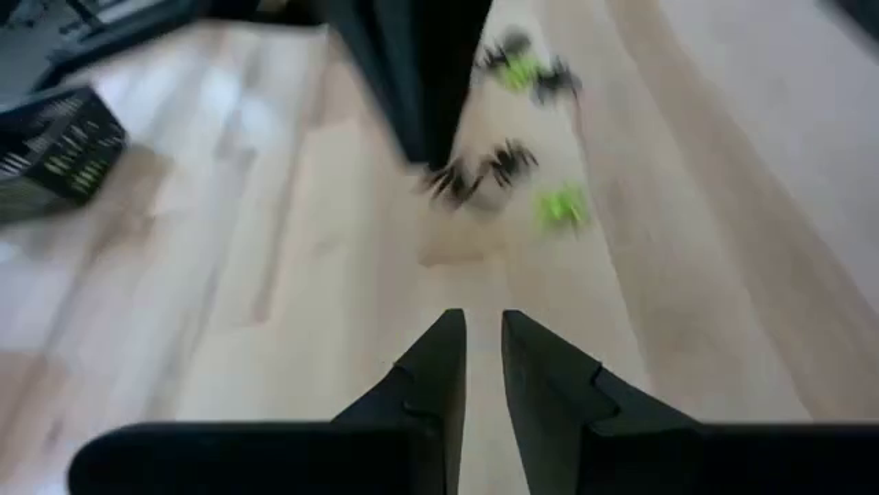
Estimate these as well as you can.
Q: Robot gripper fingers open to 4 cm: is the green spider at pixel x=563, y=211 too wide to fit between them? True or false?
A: false
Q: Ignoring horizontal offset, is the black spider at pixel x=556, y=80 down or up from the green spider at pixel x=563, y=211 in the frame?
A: up
